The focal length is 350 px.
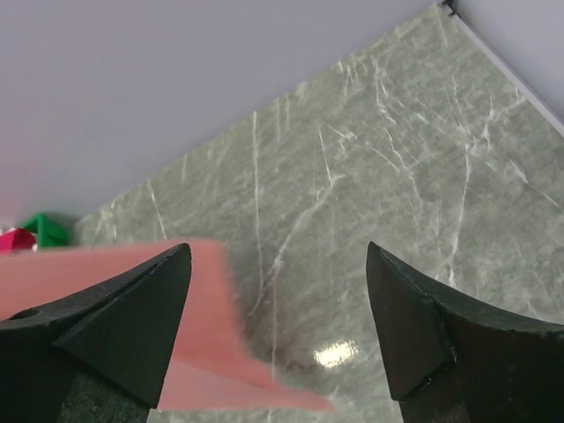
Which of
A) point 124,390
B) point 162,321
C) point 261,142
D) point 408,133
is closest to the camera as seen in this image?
point 124,390

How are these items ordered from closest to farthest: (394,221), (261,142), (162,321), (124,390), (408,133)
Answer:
(124,390) < (162,321) < (394,221) < (408,133) < (261,142)

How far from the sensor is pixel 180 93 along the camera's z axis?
0.53m

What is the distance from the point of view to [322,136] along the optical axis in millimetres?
520

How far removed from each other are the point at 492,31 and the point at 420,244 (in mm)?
331

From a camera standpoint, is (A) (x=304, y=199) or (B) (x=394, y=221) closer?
(B) (x=394, y=221)

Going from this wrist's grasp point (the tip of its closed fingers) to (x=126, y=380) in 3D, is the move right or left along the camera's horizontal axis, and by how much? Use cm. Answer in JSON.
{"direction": "left", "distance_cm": 3.8}

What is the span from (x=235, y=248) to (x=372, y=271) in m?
0.39

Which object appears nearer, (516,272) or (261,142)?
(516,272)

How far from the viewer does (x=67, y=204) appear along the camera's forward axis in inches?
26.03

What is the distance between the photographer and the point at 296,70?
0.55 m

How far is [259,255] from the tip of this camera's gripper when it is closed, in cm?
34.7

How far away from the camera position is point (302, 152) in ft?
1.72

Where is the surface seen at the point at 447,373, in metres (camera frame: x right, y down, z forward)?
(0.033, 0.034, 0.072)

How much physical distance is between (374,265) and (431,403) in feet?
0.19

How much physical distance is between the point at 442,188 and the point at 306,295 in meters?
0.21

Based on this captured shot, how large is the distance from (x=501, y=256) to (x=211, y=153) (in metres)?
0.46

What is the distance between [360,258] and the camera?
42.9 centimetres

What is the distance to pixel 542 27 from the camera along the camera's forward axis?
386mm

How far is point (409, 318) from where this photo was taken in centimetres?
9.5

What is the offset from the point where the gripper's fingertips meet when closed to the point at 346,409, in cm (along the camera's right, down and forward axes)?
(6.8, 19.9, 22.6)

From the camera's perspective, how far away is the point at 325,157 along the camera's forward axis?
505mm

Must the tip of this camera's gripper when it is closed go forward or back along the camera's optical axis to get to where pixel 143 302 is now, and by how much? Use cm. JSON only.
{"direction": "back", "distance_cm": 4.7}

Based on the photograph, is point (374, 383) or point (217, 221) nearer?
point (374, 383)

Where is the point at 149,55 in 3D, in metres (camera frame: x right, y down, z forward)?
(-0.188, -0.208, 0.464)

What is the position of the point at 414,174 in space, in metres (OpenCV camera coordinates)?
(0.159, -0.044, 0.439)

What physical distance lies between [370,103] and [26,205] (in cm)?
63.5
